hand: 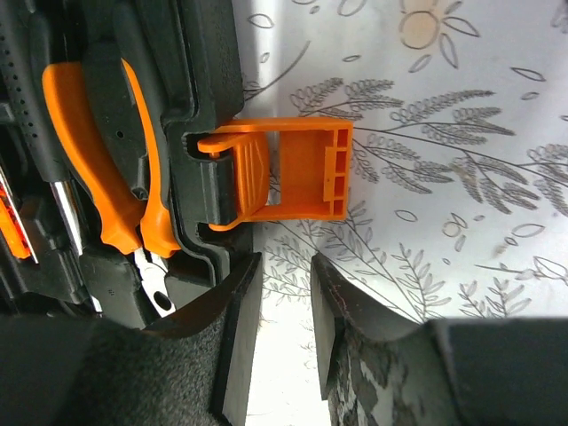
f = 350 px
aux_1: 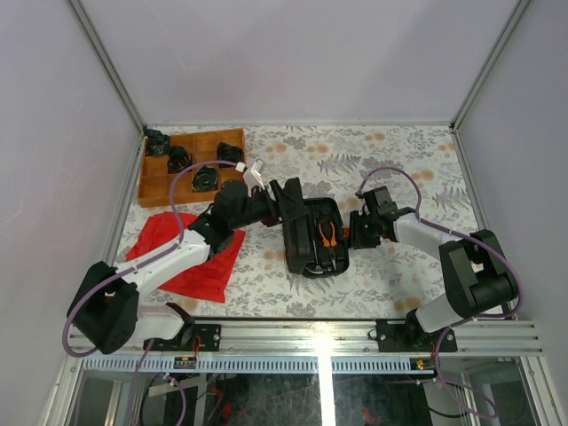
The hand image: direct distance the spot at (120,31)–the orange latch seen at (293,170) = 0.07 m
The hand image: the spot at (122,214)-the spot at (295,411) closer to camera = the spot at (122,214)
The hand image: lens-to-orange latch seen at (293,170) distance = 0.13 m
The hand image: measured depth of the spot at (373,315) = 0.08 m
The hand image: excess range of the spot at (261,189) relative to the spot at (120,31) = 0.03 m
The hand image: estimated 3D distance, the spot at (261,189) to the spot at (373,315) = 0.06 m
